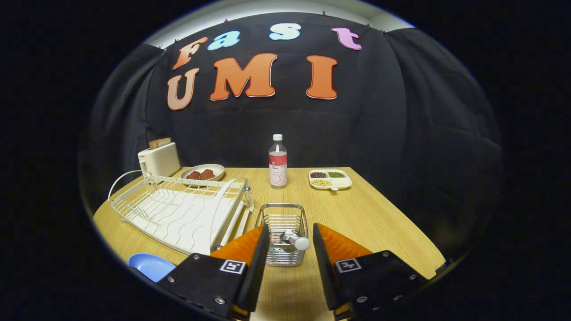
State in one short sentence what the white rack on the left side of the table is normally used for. It is normally used for holding washed dishes while they dry.
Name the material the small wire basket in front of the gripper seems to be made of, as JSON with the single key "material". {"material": "metal"}
Of the spot at 270,78 and the wooden table seen at 357,214, which lies nearer to the camera? Use a full sentence. The spot at 270,78 and the wooden table seen at 357,214 differ in depth, and the closer of them is the wooden table seen at 357,214.
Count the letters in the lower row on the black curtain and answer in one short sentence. There are three letters in the lower row.
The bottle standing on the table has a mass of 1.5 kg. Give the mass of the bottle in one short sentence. The bottle has a mass of 1.5 kg.
